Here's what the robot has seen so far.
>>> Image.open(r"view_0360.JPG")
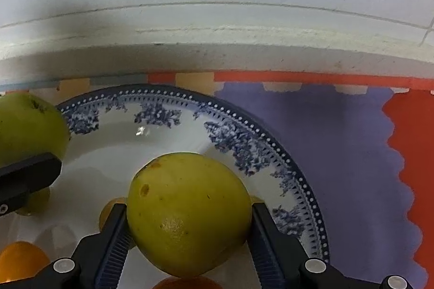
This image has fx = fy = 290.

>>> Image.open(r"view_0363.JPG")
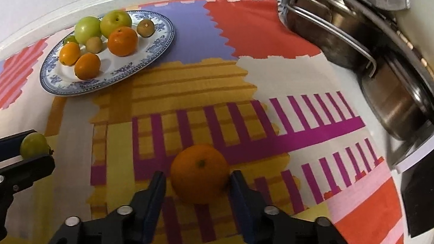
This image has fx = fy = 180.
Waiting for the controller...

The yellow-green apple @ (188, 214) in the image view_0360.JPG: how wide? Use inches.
About 2in, judging by the image.
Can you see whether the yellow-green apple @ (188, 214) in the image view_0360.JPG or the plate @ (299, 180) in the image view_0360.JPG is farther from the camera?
The plate, I'd say.
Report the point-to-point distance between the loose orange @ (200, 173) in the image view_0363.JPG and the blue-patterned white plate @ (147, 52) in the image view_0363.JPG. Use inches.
About 7in apart.
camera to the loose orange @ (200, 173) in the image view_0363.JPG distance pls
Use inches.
About 4in.
